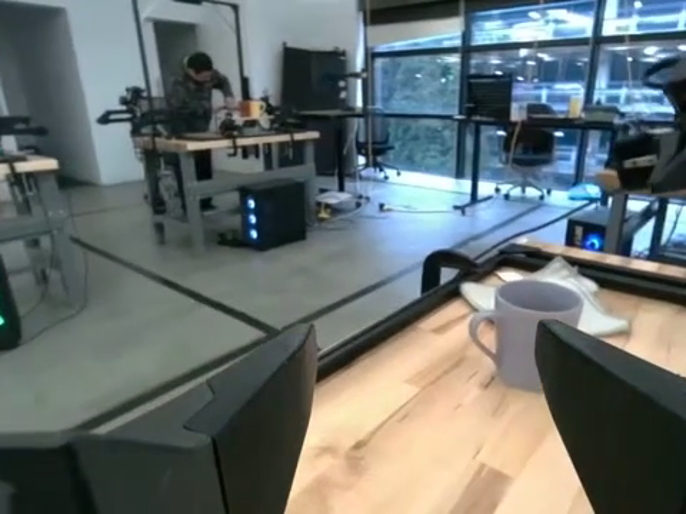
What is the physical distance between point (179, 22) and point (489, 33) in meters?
3.159

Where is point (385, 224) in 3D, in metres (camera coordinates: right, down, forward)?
(0.377, -0.282, 4.060)

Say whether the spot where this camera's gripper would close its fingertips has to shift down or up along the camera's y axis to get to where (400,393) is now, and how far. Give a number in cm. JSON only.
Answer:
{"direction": "down", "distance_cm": 12.4}

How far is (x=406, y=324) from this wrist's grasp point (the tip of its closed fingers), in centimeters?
53.0

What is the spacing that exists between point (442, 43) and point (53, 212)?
4092 mm

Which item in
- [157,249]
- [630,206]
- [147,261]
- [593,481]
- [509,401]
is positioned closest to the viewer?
[593,481]

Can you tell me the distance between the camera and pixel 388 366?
1.767ft

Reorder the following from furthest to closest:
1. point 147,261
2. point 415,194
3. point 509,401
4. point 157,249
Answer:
point 415,194, point 157,249, point 147,261, point 509,401

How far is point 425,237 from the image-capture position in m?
3.674

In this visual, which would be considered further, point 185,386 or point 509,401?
point 185,386

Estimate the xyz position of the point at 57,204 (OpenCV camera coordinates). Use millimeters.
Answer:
(-1492, -274, 2555)

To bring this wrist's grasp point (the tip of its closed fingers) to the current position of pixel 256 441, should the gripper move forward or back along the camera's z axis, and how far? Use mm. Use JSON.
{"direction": "back", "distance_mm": 37}

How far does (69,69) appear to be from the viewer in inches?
195.13

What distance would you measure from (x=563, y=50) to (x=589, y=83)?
1.312 ft

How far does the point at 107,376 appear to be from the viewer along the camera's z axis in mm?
2032

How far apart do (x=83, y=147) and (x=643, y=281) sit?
578.0 cm

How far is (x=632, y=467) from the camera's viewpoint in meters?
0.068

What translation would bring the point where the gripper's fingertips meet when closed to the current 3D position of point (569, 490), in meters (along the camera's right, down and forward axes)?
(0.162, 0.167, 0.245)

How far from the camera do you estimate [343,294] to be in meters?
2.727

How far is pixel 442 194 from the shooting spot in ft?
16.372

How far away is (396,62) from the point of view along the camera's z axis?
17.436ft

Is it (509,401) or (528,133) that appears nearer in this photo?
(509,401)

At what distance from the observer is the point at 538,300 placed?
0.502 m

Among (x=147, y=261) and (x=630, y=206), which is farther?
(x=147, y=261)

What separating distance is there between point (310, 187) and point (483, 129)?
210.4cm

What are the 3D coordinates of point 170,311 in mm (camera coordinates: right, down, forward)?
(-929, 300, 2595)

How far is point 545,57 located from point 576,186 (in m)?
1.272
